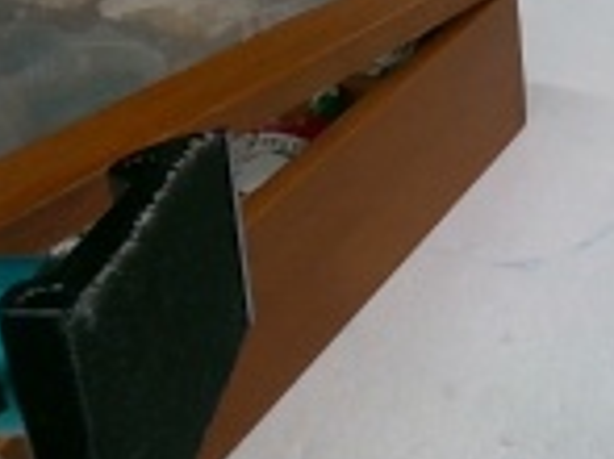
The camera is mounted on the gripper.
From where this photo was taken, how far away is the spot at (357,210)? 236 mm
If you stretched a string from the spot at (273,452) straight to the spot at (453,398), how long would it be? 44 mm
Which lies at a shorter distance from the camera: the spot at (139,285) or the spot at (273,452)? the spot at (139,285)
Estimate the distance from the camera to the spot at (369,227). 243 mm
Pick the nearer of the spot at (177,93) and the spot at (457,214). the spot at (177,93)
Estimate the distance that separates the spot at (177,93) and the spot at (139,285). 139 mm
How far back from the lens is the spot at (453,398)? 218 mm
The spot at (457,214) from the spot at (357,210), distance? 50 mm
